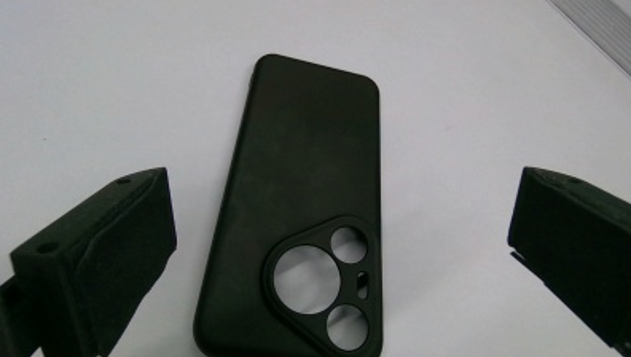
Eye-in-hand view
what depth is the point at column 483, row 179 at
[A] 21.4 centimetres
[B] 10.8 centimetres
A
Is the point at column 625, row 78 less than 68 centimetres from the camera?
[A] No
[B] Yes
B
Could you work out the distance between the point at column 625, row 78 and the point at column 180, row 236?
[A] 56.8 centimetres
[B] 39.7 centimetres
[C] 81.2 centimetres
[D] 116.1 centimetres
B
What distance separates the point at column 625, row 42 from the camera?
[A] 21.5 centimetres
[B] 34.3 centimetres
[C] 54.5 centimetres
[D] 86.8 centimetres
B
Depth reading at the point at column 58, row 110?
[A] 30.8 centimetres
[B] 16.9 centimetres
[C] 9.3 centimetres
B
